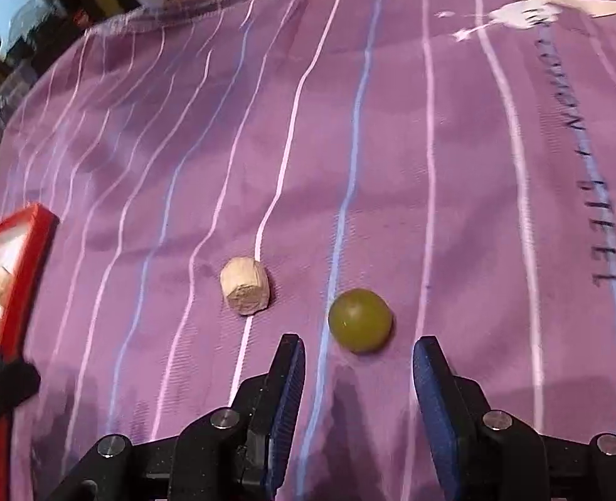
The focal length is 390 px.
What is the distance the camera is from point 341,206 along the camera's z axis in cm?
19.6

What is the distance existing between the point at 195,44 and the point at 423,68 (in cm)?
29.6

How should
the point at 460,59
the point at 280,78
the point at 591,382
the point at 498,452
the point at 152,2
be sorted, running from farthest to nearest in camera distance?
the point at 152,2
the point at 280,78
the point at 460,59
the point at 591,382
the point at 498,452

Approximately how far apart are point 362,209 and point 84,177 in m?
0.29

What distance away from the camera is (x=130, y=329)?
0.21 meters

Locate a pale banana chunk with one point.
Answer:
(244, 294)

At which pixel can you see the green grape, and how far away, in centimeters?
(361, 321), 14.4 centimeters

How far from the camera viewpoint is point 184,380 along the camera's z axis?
18.3cm

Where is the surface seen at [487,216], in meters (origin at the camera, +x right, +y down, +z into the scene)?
(0.080, -0.015, 0.159)

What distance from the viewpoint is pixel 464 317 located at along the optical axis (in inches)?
5.69

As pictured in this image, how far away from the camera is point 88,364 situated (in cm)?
21.8

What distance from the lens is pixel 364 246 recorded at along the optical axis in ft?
0.59

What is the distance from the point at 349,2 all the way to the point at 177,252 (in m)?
0.27

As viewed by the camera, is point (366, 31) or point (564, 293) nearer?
point (564, 293)

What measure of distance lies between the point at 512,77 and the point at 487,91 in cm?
1.9

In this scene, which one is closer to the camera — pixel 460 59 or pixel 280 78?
pixel 460 59

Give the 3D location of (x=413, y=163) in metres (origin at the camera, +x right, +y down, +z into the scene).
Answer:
(0.054, -0.046, 0.193)

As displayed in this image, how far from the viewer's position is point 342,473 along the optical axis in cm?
13.4

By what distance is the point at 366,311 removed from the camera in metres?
0.14
